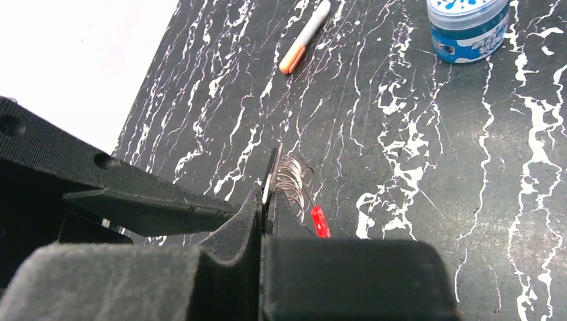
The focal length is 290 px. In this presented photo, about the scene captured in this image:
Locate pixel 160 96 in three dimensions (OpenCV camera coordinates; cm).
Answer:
(-25.4, -13.3, 60.1)

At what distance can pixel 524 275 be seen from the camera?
219 mm

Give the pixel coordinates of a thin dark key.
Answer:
(270, 170)

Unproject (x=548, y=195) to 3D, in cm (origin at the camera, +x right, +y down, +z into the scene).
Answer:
(21.0, 2.8, 22.8)

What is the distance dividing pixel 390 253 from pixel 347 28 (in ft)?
1.377

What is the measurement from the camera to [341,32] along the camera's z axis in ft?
1.318

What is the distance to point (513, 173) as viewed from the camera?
244 mm

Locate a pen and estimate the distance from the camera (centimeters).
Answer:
(304,36), 41.3 centimeters

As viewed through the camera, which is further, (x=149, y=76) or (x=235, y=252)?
(x=149, y=76)

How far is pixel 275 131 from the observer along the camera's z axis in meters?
0.401

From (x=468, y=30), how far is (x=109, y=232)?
31.6 centimetres

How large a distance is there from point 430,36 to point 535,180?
188 mm

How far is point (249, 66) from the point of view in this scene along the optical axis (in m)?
0.480

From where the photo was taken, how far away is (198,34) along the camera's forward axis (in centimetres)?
60.6

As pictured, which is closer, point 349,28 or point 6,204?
point 6,204

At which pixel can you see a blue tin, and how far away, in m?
(468, 29), 0.255 m

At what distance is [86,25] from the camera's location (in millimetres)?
596

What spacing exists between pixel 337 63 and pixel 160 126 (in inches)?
14.29

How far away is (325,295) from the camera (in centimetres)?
3.0

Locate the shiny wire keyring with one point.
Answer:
(292, 181)

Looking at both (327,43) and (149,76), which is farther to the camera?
(149,76)
